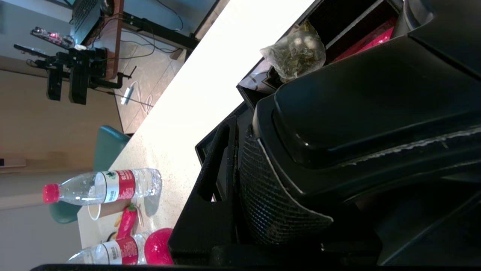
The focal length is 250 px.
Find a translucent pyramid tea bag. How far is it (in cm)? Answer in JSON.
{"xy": [297, 53], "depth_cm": 22.2}
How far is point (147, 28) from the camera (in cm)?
120.4
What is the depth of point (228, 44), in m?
0.44
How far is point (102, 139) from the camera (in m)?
1.48
